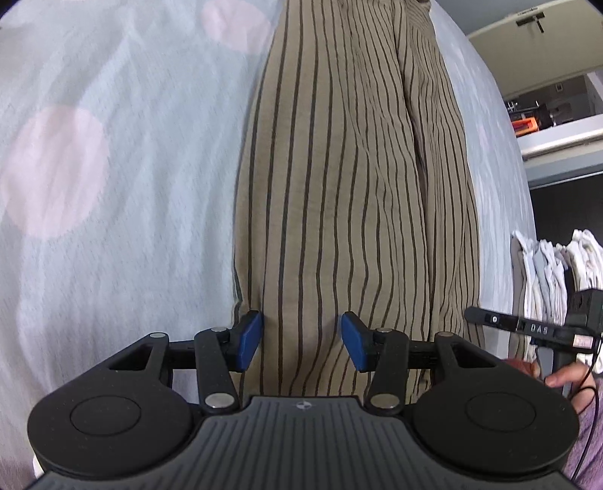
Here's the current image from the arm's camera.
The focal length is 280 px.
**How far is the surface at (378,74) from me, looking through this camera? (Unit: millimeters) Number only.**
240

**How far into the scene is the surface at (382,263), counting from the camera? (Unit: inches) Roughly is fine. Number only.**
8

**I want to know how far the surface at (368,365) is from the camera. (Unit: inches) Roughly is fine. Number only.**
4

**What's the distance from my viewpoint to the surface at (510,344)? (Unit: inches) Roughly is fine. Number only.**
16

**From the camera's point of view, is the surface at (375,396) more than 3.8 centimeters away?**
Yes.

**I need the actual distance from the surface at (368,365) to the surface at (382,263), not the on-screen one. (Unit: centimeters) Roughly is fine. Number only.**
11

